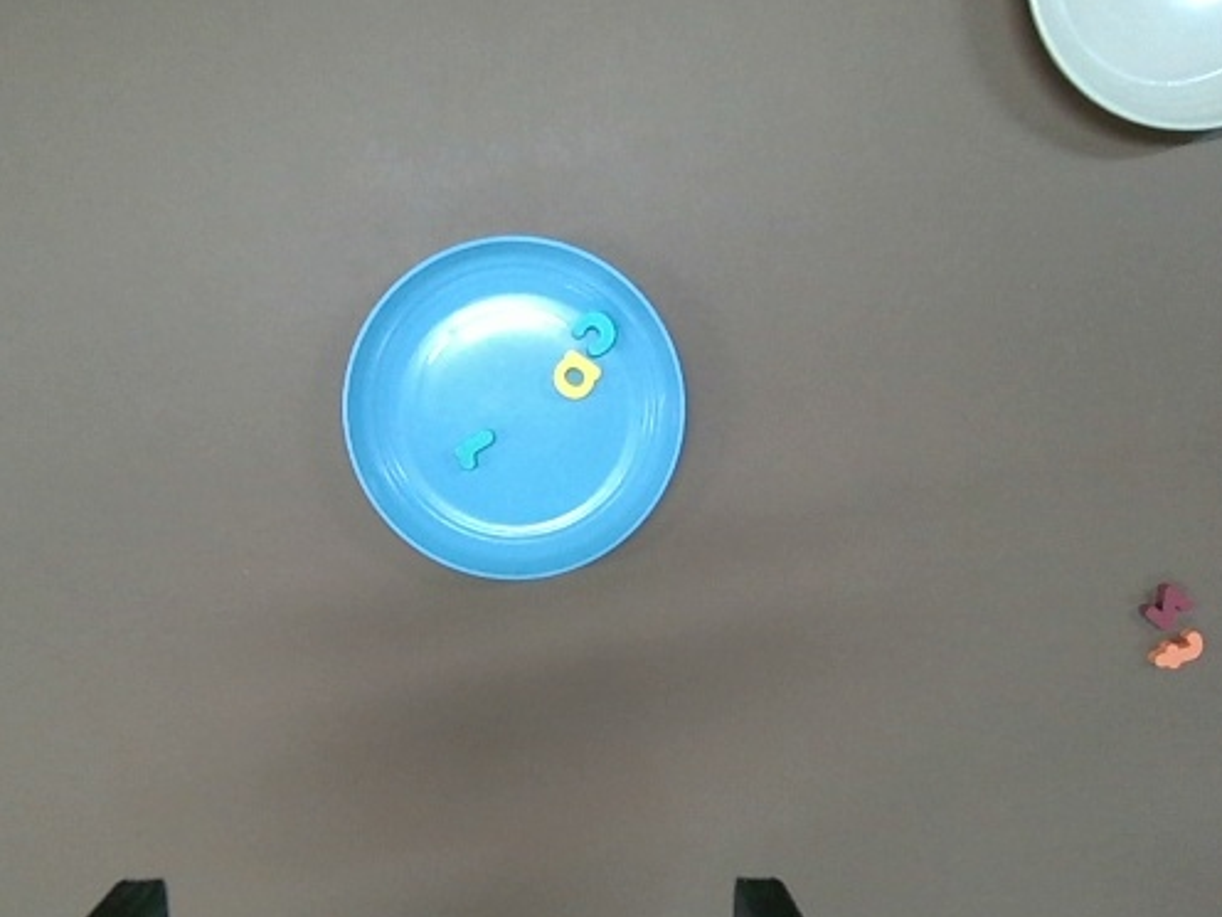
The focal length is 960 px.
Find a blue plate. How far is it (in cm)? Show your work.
Pixel: (511, 415)
Opposite edges: (513, 237), (513, 578)
Size in the image = 578 - 237 = 341 px
True size ≈ 19.5 cm
Distance from the camera = focal length × true size / size in the image = 960 × 19.5 / 341 = 54.9 cm
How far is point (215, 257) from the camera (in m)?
0.557
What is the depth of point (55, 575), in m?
0.596
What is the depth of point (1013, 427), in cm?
57.3
